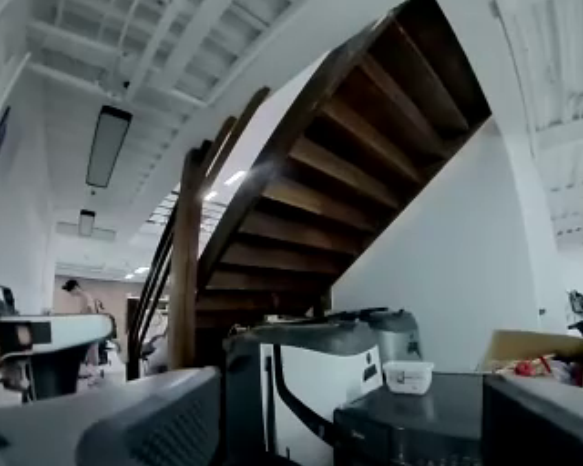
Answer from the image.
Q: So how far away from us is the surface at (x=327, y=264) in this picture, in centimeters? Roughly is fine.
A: Close to 238 centimeters.
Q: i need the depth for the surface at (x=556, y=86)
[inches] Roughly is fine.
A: Somewhere near 50 inches.
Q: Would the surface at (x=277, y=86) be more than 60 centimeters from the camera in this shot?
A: Yes.
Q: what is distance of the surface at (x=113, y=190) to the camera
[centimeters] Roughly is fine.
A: Somewhere near 322 centimeters.
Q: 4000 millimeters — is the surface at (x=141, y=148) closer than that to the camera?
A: Yes.
